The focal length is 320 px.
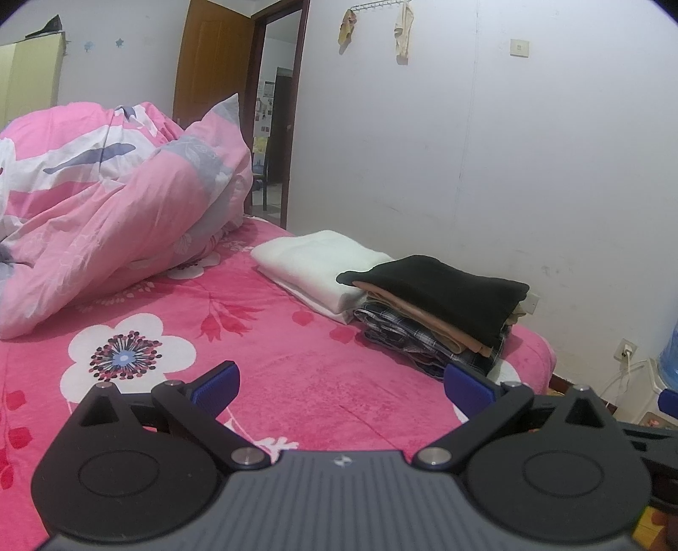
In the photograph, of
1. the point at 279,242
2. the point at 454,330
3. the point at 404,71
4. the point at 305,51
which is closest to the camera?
the point at 454,330

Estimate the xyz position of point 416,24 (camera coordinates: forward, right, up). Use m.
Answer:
(1.115, 0.375, 1.305)

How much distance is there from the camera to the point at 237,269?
29.30 inches

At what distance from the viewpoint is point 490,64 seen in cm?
97.6

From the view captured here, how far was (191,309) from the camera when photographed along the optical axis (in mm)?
564

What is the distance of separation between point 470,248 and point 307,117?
131.5 cm

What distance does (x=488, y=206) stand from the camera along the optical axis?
121.3 cm

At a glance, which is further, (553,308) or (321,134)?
(321,134)

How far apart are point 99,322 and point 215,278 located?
0.29 meters

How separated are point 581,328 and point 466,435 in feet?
4.54

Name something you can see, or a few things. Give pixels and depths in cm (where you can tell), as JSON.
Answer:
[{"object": "folded white garment", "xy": [322, 267], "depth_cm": 63.6}, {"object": "white wall", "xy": [508, 147], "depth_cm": 107.1}, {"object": "pink flowered bed", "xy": [262, 339], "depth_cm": 51.5}, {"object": "crumpled pink quilt", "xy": [109, 212], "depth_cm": 45.9}, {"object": "black garment", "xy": [449, 288], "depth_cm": 49.2}, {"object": "open door", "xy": [271, 126]}]

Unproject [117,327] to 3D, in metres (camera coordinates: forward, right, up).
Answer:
(0.474, -0.408, -0.069)

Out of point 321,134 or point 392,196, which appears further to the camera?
point 321,134

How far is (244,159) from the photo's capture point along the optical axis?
30.96 inches

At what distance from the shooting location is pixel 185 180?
56.8 cm

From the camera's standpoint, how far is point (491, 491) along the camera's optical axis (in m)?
0.04

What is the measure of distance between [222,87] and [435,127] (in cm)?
182.6

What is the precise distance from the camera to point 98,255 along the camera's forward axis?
434 mm
